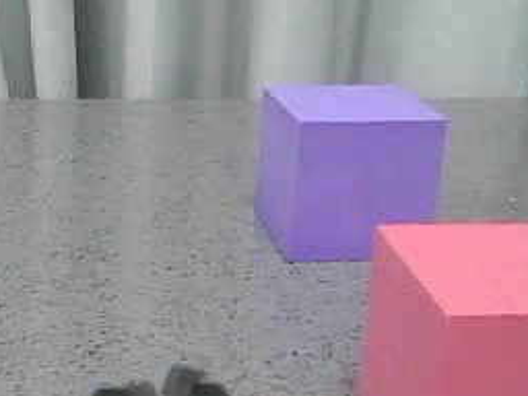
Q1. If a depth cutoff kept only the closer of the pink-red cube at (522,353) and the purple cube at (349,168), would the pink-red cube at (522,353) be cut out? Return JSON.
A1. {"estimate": "no"}

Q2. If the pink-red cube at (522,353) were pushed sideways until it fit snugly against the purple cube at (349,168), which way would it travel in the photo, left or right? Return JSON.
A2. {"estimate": "left"}

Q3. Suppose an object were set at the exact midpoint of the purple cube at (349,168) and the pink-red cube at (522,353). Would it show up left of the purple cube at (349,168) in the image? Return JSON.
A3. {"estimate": "no"}

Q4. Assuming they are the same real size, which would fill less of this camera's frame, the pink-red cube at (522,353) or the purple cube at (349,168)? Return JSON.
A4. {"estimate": "the purple cube"}

